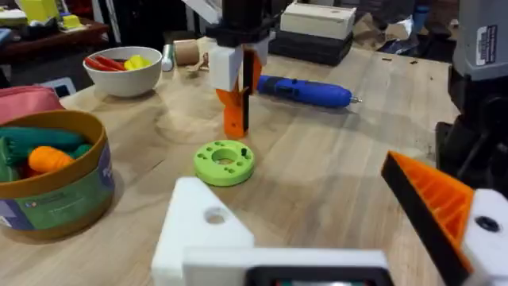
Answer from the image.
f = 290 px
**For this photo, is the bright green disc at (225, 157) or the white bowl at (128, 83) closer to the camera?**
bright green disc

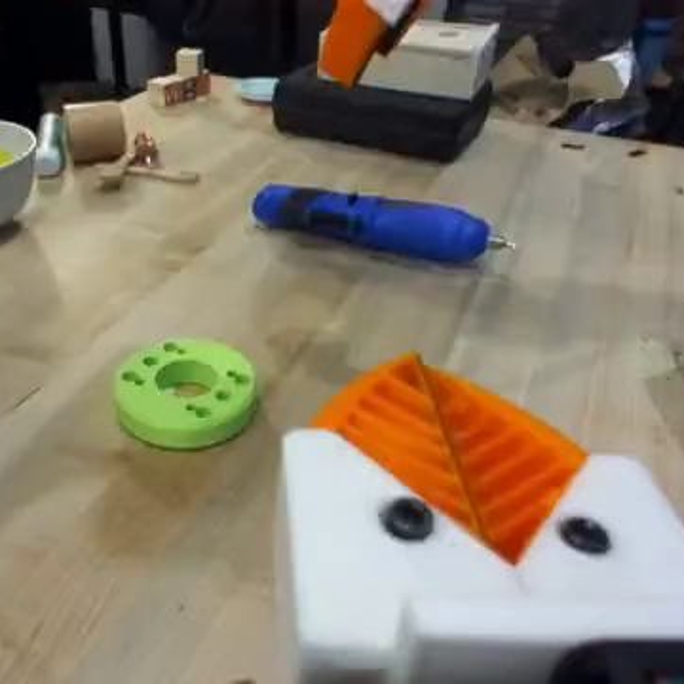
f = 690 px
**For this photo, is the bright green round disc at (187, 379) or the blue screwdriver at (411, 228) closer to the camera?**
bright green round disc

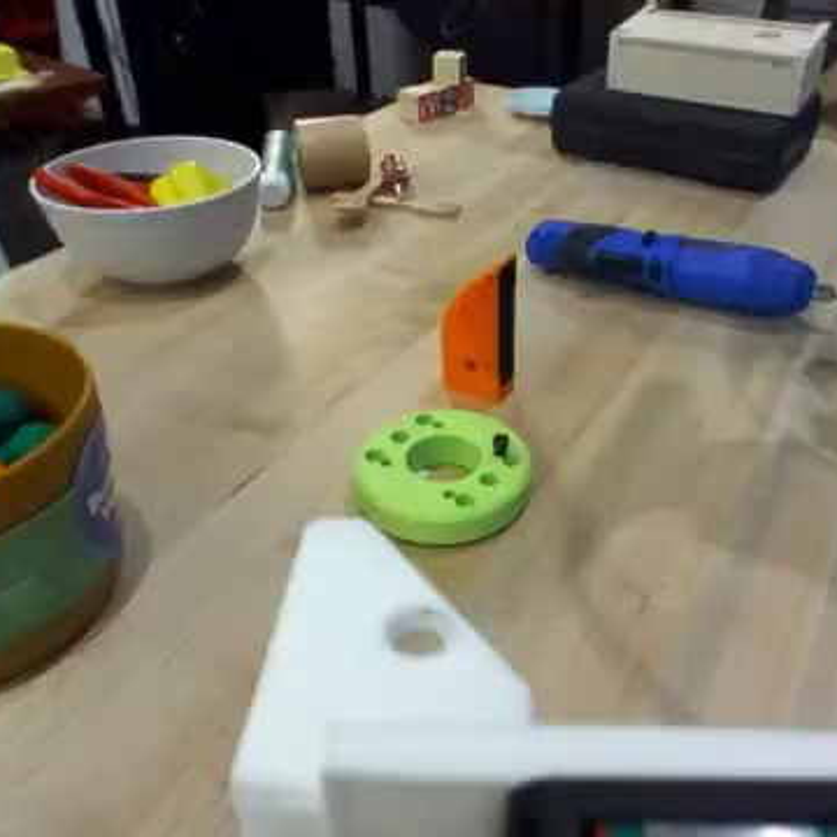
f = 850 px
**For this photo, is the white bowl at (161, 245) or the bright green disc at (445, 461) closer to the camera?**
bright green disc

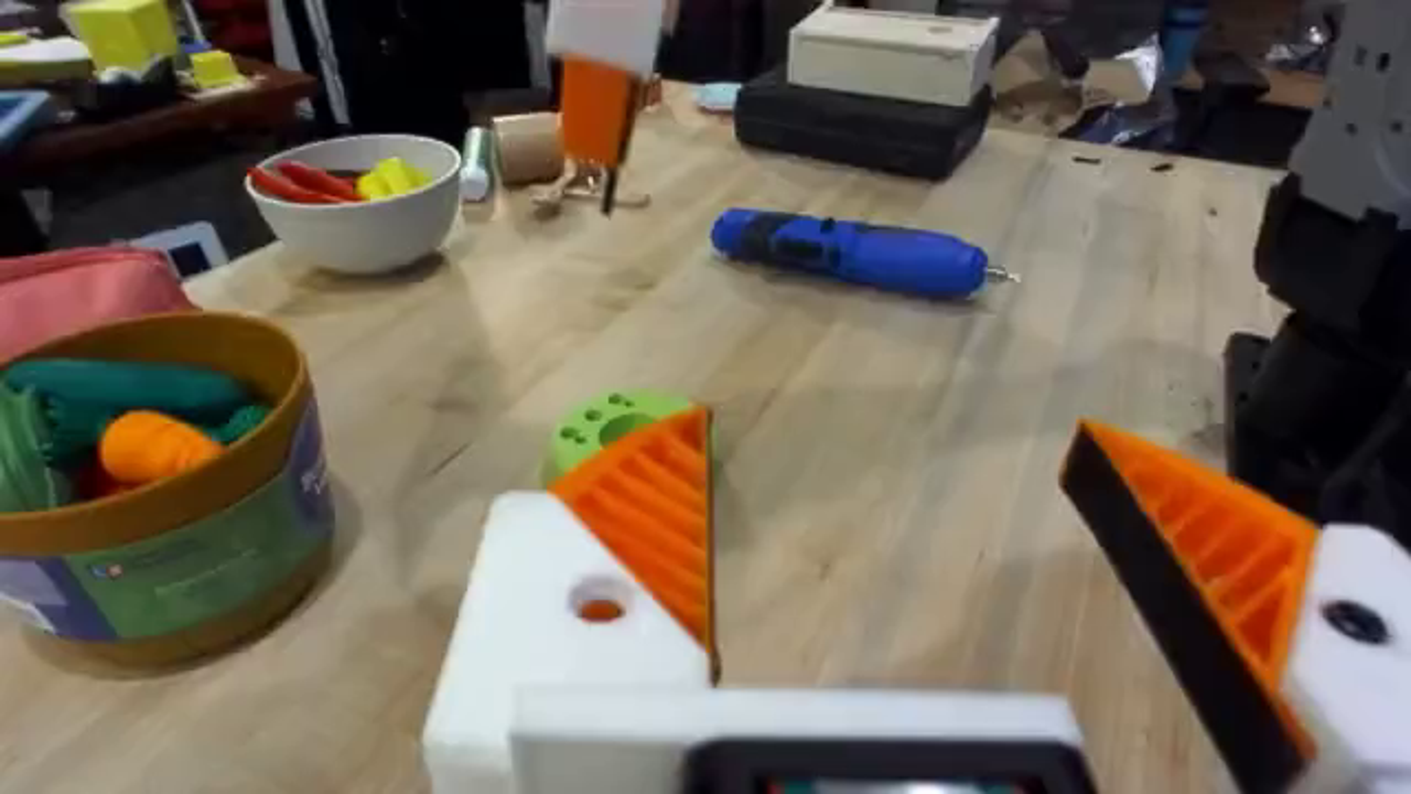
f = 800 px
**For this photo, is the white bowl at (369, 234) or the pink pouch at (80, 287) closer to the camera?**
pink pouch

